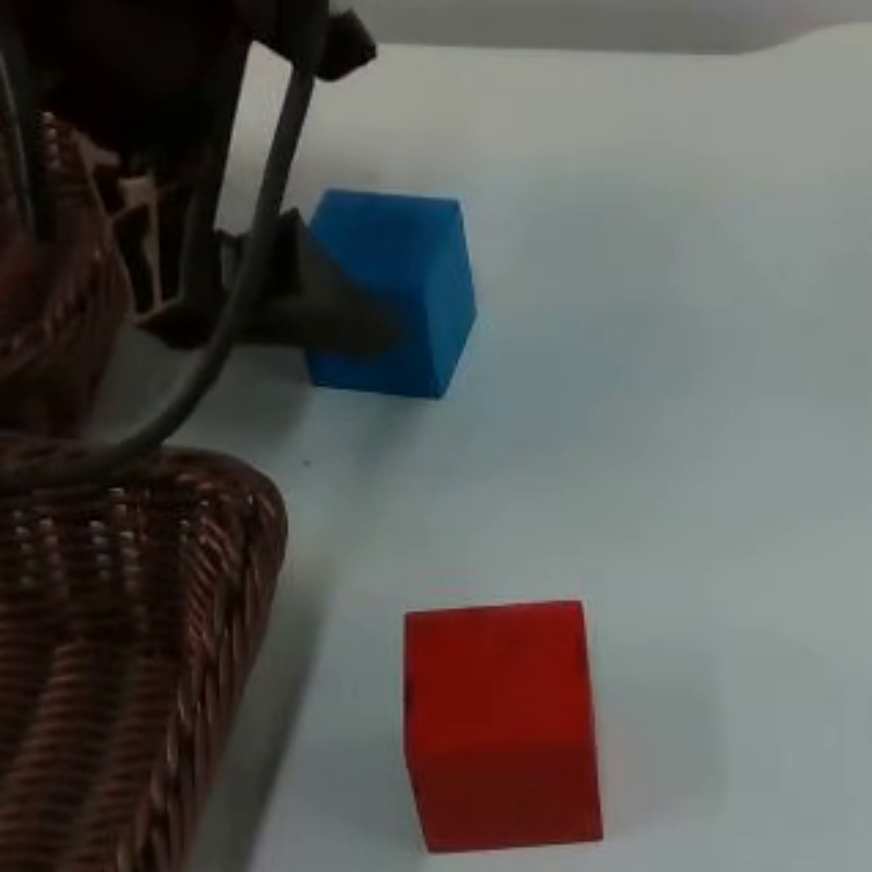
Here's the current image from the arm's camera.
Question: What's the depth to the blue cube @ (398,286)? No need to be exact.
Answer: 55 cm

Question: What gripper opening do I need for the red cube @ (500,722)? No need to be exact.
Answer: 5 cm

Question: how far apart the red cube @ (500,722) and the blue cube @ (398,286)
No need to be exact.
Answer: 19 cm

